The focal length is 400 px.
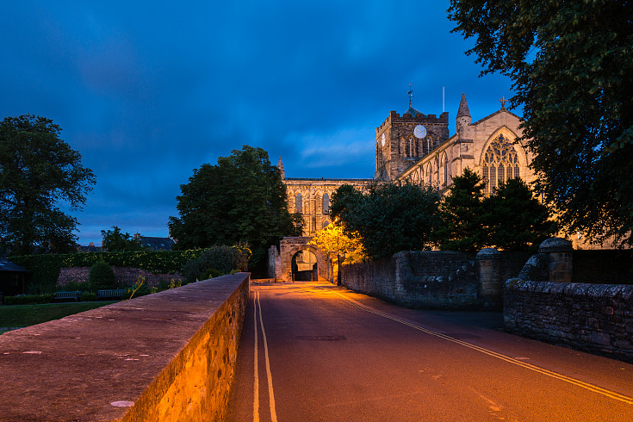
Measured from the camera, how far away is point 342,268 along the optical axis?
35.1 meters

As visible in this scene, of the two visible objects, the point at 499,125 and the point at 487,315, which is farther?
the point at 499,125

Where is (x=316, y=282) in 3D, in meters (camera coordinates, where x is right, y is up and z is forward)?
(-0.03, -7.92, 44.90)

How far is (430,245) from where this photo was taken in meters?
24.2

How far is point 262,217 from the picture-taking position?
4809 centimetres

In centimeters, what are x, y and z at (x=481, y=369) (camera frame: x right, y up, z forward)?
(316, -302, 782)

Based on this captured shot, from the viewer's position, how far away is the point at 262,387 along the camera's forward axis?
6.76 m

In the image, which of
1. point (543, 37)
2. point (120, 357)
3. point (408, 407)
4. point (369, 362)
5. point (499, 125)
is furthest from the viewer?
point (499, 125)

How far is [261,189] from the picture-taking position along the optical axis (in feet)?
157

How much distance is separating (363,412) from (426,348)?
15.1ft

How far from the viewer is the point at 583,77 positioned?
378 inches

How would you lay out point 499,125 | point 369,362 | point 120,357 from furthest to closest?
point 499,125
point 369,362
point 120,357

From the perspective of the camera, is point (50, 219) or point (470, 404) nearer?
point (470, 404)

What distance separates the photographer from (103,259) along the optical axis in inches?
1469

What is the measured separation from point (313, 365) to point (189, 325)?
5.28 metres

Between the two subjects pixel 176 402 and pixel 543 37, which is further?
pixel 543 37

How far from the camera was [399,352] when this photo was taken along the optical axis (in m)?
9.18

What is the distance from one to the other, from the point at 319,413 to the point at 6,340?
14.1ft

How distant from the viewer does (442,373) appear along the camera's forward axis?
7476 millimetres

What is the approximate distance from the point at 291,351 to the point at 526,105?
11.4m

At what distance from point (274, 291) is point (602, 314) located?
76.7 feet

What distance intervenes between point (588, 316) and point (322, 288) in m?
24.2

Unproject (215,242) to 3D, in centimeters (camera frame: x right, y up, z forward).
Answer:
(-1158, -361, 4588)
